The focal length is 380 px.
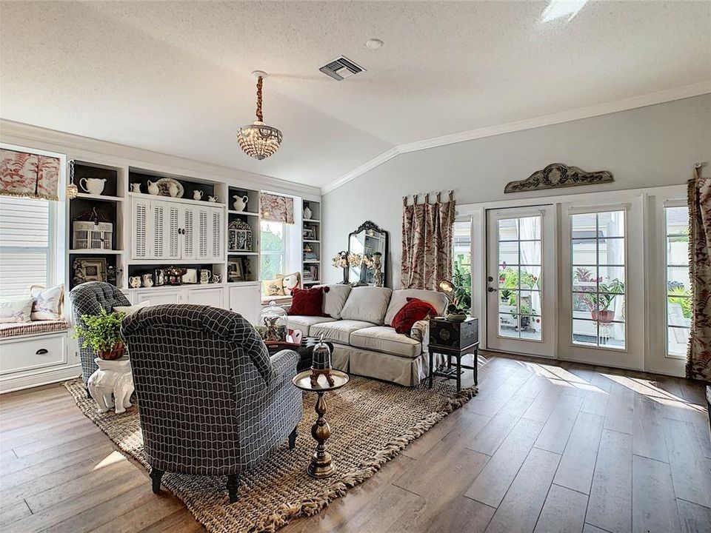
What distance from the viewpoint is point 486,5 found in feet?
8.25

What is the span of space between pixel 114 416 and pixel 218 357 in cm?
188

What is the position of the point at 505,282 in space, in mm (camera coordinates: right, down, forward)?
(1938, 206, 4963)

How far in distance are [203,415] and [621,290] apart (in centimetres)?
438

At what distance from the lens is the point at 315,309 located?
16.0 feet

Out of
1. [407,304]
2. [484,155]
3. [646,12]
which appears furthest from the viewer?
[484,155]

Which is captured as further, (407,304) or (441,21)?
(407,304)

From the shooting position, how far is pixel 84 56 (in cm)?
295

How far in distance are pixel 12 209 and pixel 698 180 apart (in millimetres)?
6957

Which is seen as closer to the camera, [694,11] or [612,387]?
[694,11]

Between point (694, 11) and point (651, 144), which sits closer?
point (694, 11)

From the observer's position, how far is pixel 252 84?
3.65m

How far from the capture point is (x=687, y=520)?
1.81m

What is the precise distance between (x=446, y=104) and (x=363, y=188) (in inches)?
91.8

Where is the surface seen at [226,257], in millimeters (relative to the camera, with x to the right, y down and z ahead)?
(-1828, -121, 5428)

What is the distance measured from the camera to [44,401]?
335 centimetres

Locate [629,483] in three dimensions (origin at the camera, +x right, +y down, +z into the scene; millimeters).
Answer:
(1508, 1194, 2111)

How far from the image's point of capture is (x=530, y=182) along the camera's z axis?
4690 millimetres

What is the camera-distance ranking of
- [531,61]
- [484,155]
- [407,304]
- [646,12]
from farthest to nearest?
[484,155] > [407,304] > [531,61] > [646,12]

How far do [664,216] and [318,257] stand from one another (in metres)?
4.90

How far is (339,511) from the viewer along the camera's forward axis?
1.88m

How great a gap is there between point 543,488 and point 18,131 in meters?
5.10

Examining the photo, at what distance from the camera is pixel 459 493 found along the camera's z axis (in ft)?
6.65
